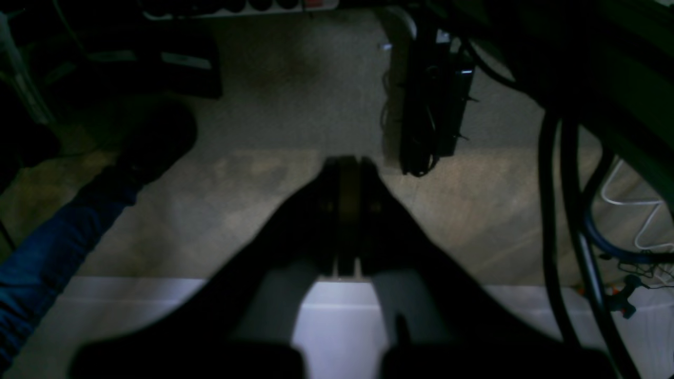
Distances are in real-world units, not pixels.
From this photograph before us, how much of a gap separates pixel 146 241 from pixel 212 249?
0.246m

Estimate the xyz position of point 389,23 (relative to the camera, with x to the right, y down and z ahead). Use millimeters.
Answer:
(98, -350, 591)

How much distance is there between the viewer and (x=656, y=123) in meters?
0.128

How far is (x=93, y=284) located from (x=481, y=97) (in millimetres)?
1620

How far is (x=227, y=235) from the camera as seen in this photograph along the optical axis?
1.047 m

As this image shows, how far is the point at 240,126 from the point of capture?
0.754 m

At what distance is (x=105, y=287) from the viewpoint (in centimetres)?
120.1

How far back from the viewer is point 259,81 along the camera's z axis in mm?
677

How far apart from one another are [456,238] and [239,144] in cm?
78.9

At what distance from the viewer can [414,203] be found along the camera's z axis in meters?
0.921

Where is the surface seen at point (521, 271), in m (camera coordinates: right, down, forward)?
(0.721, 0.321, 1.151)

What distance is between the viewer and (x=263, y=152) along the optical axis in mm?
805

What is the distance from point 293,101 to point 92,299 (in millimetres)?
1226

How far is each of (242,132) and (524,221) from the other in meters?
0.942

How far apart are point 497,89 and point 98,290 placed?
1.634m

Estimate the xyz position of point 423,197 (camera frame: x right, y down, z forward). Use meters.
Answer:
(0.256, 0.016, 0.908)

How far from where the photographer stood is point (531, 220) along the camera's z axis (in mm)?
966

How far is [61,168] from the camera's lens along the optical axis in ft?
2.785

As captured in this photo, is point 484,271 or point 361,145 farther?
point 484,271

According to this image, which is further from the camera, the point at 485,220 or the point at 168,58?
the point at 485,220
